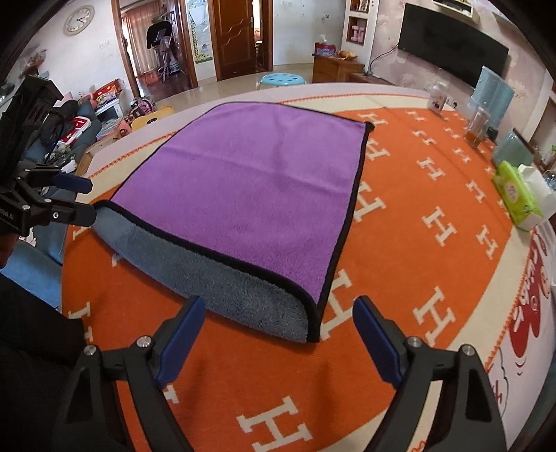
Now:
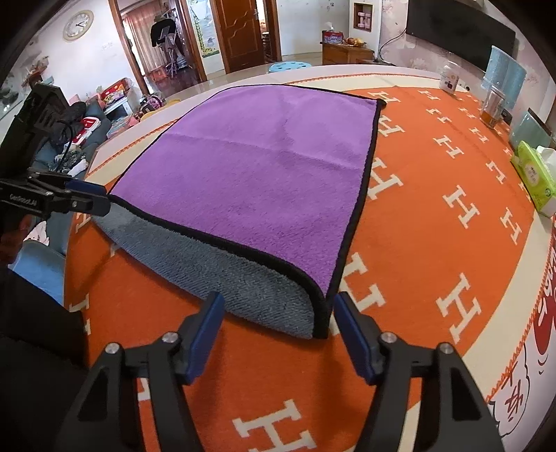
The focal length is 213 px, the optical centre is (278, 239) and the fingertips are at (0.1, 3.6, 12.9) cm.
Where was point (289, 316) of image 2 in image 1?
[286, 323]
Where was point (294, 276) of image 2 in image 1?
[291, 289]
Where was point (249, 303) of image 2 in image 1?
[251, 312]
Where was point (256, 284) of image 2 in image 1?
[258, 296]
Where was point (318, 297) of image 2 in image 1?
[312, 307]
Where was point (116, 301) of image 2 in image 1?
[121, 311]
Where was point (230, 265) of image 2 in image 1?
[234, 279]
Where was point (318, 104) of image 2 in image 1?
[311, 126]
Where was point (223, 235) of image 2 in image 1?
[226, 251]
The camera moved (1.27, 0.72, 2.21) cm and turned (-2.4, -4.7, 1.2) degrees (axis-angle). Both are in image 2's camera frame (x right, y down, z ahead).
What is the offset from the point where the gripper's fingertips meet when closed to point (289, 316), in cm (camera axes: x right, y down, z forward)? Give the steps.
In image 1: (286, 323)
Lens distortion: small
Corrected for the turn = (286, 323) rotated by (2.4, 4.7, -1.2) degrees = (305, 313)
Parallax in x = 305 − 289 = 16 px
Pixels from centre = 305 − 278 = 27 px
Depth = (focal length × move right − pixels from centre × move ahead) / parallax = (213 × 1.27 − 27 × 2.21) / 16 = (270.51 − 59.67) / 16 = 210.84 / 16 = 13.2 cm
Right of the camera ≈ 0.7 cm
Down from the camera ≈ 5.0 cm
From the fingertips = (right, down, depth) − fingertips = (0.7, 5.0, 13.2) − (0.1, 3.6, 12.9) = (0.6, 1.4, 0.3) cm
Would the fingertips close on that exact spot? maybe
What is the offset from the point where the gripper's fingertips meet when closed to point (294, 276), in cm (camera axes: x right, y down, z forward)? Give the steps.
In image 1: (291, 289)
Lens distortion: small
Corrected for the turn = (291, 289) rotated by (2.4, 4.7, -1.2) degrees = (309, 280)
Parallax in x = 309 − 294 = 15 px
Pixels from centre = 309 − 278 = 31 px
Depth = (focal length × move right − pixels from centre × move ahead) / parallax = (213 × 1.27 − 31 × 2.21) / 15 = (270.51 − 68.51) / 15 = 202 / 15 = 13.5 cm
Right of the camera = (x − centre x) × depth / focal length = (294 − 278) × 13.5 / 213 = 1.0 cm
Down from the camera = (y − centre y) × depth / focal length = (276 − 239) × 13.5 / 213 = 2.3 cm
From the fingertips = (right, down, depth) − fingertips = (1.0, 2.3, 13.5) − (0.1, 3.6, 12.9) = (0.9, -1.3, 0.6) cm
Would the fingertips close on that exact spot? maybe
